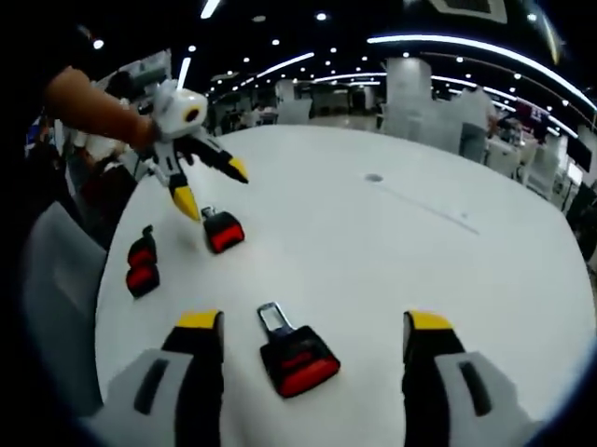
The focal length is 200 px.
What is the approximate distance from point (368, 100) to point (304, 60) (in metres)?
2.298

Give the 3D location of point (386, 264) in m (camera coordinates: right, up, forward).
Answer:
(0.096, -0.043, 0.218)

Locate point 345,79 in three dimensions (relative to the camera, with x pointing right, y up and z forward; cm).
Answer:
(120.3, 447.1, 460.4)

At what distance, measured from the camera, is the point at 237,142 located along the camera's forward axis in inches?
39.68

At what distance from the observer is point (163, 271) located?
0.226 m

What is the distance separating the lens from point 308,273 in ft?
0.713

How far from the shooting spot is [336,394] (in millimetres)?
110

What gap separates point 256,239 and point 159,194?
1.535 feet

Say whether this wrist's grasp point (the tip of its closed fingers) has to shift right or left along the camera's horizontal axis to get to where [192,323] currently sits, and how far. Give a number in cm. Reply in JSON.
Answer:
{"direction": "left", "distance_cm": 5.8}

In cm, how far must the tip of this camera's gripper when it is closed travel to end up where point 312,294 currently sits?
6.8

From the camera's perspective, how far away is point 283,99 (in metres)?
5.074

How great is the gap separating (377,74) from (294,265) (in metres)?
6.256

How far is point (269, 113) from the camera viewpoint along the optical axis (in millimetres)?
4415

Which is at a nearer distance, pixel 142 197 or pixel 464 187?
pixel 464 187

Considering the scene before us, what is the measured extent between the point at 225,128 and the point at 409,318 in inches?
233.74

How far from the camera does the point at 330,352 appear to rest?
0.122 meters

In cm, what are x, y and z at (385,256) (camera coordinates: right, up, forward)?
(9.9, -3.6, 22.8)

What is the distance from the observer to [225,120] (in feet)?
15.315

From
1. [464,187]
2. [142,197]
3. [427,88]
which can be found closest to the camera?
[464,187]

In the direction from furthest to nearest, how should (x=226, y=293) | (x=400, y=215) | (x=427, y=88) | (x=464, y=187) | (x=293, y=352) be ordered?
1. (x=427, y=88)
2. (x=464, y=187)
3. (x=400, y=215)
4. (x=226, y=293)
5. (x=293, y=352)

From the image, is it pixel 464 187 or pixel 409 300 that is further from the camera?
pixel 464 187

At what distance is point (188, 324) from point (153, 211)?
1.534ft

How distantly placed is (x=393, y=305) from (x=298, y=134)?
1.000m

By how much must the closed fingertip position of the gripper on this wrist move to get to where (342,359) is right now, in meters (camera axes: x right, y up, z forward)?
(0.027, -0.048, 0.010)

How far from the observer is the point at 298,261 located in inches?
9.20

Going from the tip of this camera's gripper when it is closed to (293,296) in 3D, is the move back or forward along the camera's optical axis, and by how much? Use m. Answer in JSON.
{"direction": "forward", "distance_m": 0.068}

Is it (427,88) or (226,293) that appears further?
(427,88)
